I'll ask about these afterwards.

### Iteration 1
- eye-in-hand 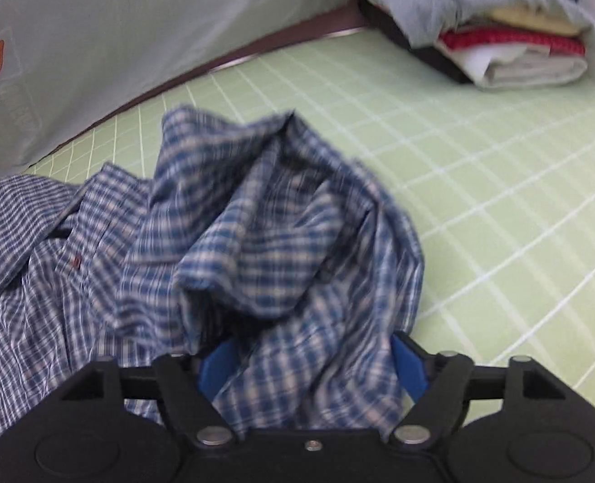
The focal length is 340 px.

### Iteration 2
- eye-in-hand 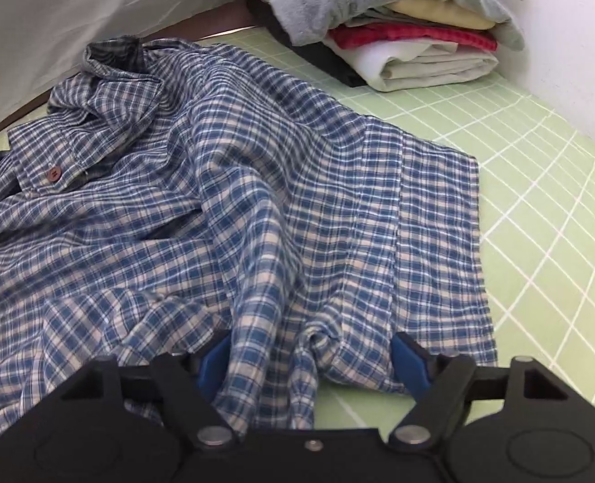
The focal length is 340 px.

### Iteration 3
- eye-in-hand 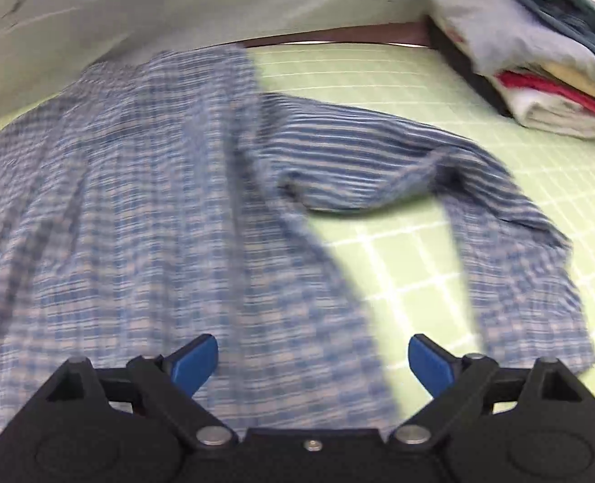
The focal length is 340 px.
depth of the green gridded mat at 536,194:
28.8 cm
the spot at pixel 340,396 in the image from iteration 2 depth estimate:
13.8 cm
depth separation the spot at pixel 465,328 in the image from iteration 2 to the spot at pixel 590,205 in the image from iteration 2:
9.5 cm
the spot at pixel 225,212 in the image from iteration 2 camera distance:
15.5 cm
